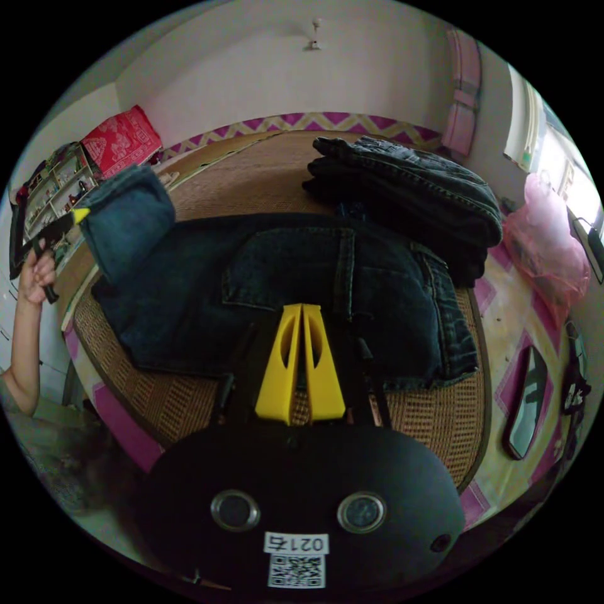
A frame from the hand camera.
Prompt: In this image, is the surface at x=418, y=187 over 70 millimetres away from the camera?
Response: yep

Prompt: In this image, is the surface at x=342, y=184 over 600 millimetres away from the camera?
Response: nope

Prompt: In this image, is the surface at x=208, y=346 over 100 millimetres away from the camera?
Response: yep

Prompt: In this image, is the surface at x=417, y=305 over 80 millimetres away from the camera?
Response: yep

Prompt: In this image, is the surface at x=448, y=338 over 70 millimetres away from the camera?
Response: yep

